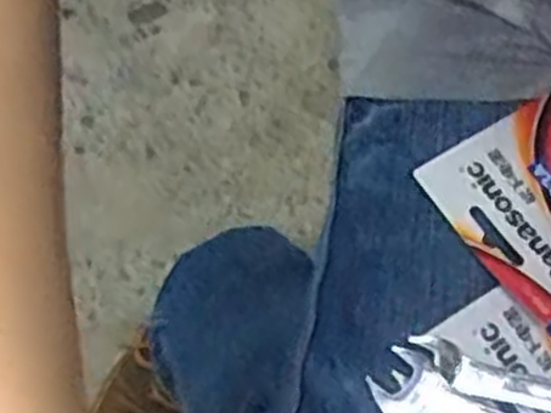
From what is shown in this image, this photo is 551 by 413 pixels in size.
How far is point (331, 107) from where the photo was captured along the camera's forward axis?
37.13 inches

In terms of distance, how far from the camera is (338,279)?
432 mm

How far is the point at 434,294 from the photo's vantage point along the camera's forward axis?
0.401 metres

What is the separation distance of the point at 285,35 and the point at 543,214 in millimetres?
583

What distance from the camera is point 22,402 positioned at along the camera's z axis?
0.756ft

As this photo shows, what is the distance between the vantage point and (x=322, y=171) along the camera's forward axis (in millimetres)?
918

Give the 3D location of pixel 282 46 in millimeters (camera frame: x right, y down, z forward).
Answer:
(8, -158, 949)

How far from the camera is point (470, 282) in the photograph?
400mm

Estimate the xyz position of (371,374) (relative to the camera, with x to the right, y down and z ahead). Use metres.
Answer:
(0.039, 0.069, 0.389)

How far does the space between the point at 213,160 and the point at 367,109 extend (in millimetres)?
464

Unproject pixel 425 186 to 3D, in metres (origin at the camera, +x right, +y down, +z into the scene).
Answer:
(0.066, -0.009, 0.415)

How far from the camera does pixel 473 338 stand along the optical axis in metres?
0.392

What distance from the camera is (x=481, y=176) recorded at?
0.416 metres

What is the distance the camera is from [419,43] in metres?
0.453
